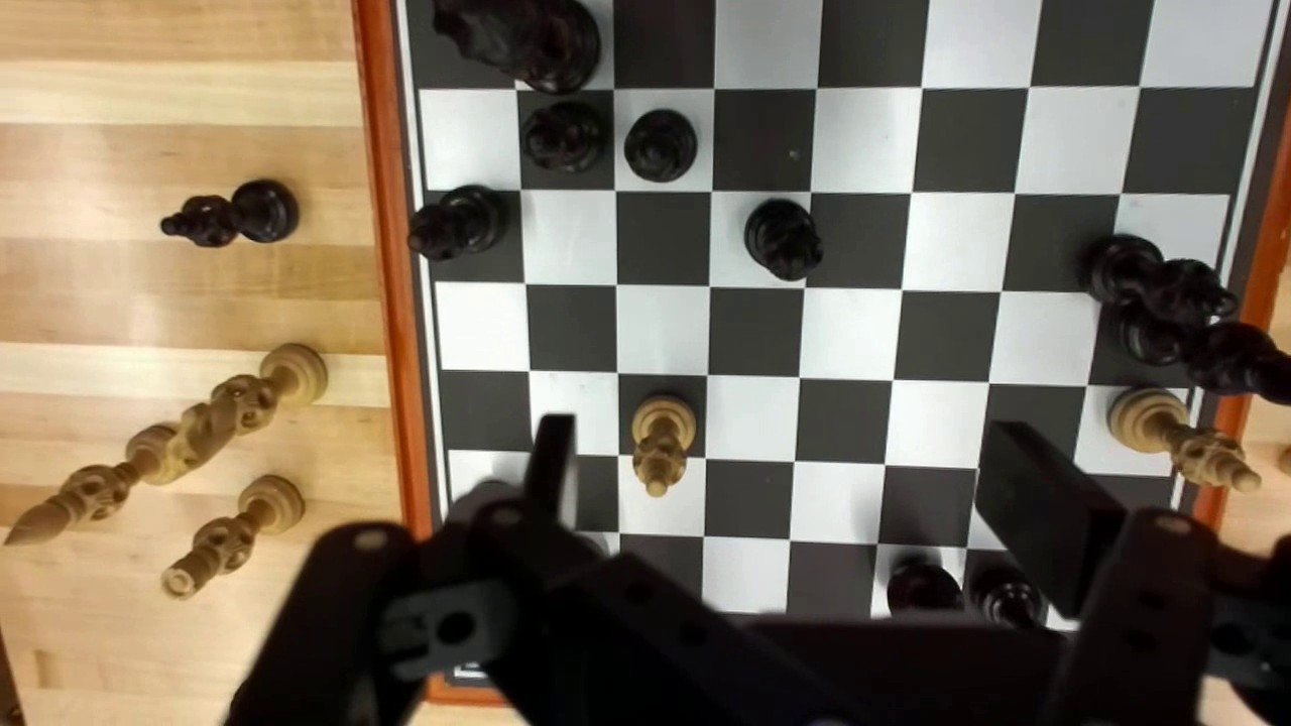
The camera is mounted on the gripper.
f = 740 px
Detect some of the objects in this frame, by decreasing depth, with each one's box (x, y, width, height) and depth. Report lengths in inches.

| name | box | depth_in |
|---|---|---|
| light wooden chess piece | [161, 475, 145, 125] | 14.6 |
| light wooden chess piece | [167, 344, 161, 129] | 13.7 |
| light wooden chess piece | [4, 425, 180, 121] | 13.0 |
| black chess piece | [887, 556, 77, 58] | 12.8 |
| black chess piece | [968, 567, 76, 62] | 12.8 |
| black chess piece | [160, 179, 140, 69] | 12.7 |
| light wooden chess piece | [631, 396, 66, 101] | 12.3 |
| light wooden chess piece | [1107, 388, 155, 104] | 11.8 |
| black chess piece | [1082, 235, 156, 92] | 11.1 |
| black chess piece | [520, 102, 89, 71] | 11.1 |
| black chess piece | [624, 110, 74, 74] | 11.0 |
| black chess piece | [407, 186, 101, 76] | 11.0 |
| black chess piece | [744, 200, 79, 81] | 10.5 |
| chess board | [390, 0, 897, 618] | 10.4 |
| black chess piece | [433, 0, 168, 94] | 9.8 |

